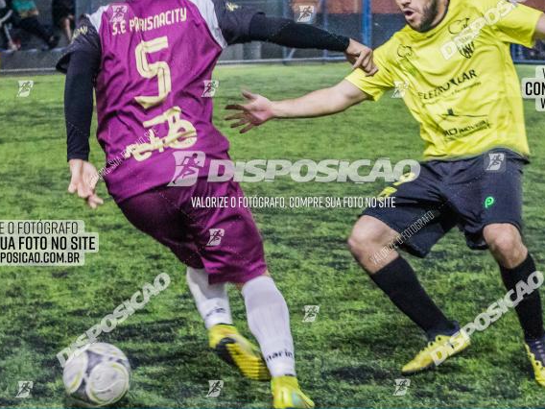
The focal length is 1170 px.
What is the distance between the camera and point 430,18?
443 centimetres

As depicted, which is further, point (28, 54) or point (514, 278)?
point (28, 54)

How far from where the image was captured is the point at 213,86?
5.01m

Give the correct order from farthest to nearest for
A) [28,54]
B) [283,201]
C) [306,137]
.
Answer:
[28,54]
[306,137]
[283,201]

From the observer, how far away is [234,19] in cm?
421

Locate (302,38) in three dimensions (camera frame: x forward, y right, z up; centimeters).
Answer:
(419, 11, 59)

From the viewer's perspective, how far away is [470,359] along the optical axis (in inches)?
185

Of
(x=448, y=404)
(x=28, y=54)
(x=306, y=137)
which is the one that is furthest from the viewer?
(x=28, y=54)

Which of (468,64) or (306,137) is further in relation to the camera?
(306,137)

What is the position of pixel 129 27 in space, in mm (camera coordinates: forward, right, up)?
(4160, -510, 629)

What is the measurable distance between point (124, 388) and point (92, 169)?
793 millimetres

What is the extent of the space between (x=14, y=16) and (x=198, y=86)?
12101mm

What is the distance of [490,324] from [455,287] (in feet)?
2.32

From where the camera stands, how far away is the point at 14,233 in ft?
18.8

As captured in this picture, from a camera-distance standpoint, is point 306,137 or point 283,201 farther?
point 306,137

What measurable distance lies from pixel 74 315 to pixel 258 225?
190cm

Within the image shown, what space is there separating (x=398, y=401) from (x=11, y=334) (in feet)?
6.00

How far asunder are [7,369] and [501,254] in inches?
78.4

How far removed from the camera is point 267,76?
1071cm

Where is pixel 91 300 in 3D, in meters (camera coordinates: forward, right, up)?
(5.69, -0.87, -0.46)

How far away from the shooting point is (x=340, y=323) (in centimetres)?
522

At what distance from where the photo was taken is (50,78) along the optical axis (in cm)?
1428

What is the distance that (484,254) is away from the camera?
6459 mm
